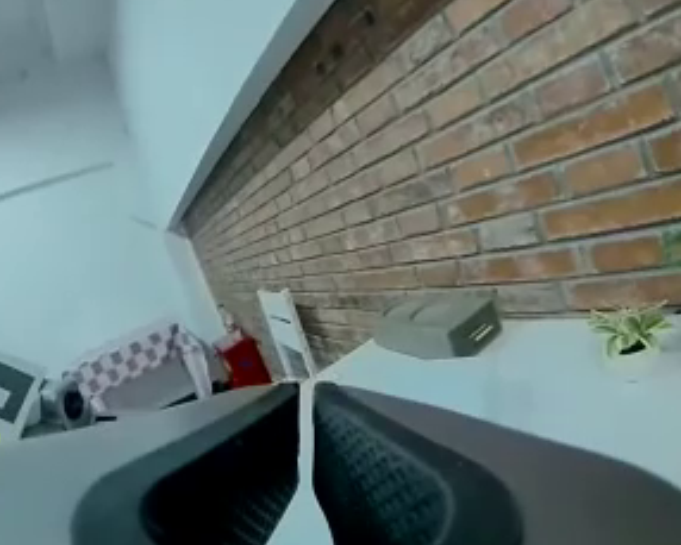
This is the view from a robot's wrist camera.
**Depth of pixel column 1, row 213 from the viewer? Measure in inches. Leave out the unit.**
81.2

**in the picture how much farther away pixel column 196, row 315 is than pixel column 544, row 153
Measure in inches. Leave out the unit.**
90.4

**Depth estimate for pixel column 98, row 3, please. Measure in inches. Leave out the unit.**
71.4

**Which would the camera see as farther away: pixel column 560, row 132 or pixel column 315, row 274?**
pixel column 315, row 274

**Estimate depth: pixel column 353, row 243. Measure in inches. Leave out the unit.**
36.7

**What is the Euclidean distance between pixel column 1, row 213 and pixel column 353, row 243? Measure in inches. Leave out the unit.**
113.1

